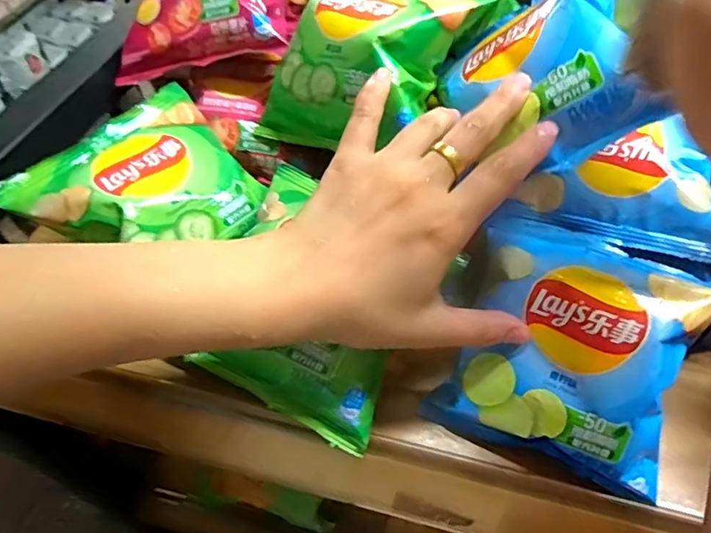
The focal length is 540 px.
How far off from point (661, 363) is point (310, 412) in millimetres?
171

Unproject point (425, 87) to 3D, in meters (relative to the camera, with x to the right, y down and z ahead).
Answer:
(0.042, -0.107, 0.321)

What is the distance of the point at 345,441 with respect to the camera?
0.901ft

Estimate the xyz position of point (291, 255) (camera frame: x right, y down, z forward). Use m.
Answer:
(-0.027, -0.004, 0.230)

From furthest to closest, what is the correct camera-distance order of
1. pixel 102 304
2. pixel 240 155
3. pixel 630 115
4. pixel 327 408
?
pixel 240 155, pixel 327 408, pixel 630 115, pixel 102 304

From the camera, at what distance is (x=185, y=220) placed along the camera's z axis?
32.0 cm

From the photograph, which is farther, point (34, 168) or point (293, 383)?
point (34, 168)

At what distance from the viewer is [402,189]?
0.234 metres

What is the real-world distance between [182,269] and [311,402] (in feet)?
0.319

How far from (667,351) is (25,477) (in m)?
1.461

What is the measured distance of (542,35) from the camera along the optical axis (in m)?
0.266

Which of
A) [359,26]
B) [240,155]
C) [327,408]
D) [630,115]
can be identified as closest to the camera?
[630,115]

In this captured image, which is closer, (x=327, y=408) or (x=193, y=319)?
(x=193, y=319)

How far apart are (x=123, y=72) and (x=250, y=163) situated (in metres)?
0.111

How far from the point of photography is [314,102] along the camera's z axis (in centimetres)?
33.2

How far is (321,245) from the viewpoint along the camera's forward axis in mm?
231

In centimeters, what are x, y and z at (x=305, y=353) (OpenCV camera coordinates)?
(-2.5, 4.4, 27.4)

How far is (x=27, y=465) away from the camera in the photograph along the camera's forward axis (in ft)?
4.284

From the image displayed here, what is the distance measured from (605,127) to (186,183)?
23.0 cm

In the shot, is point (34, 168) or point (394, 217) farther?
point (34, 168)

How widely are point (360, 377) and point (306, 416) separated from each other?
0.037 meters

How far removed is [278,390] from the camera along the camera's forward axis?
11.28 inches

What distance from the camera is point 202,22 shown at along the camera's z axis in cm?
35.8
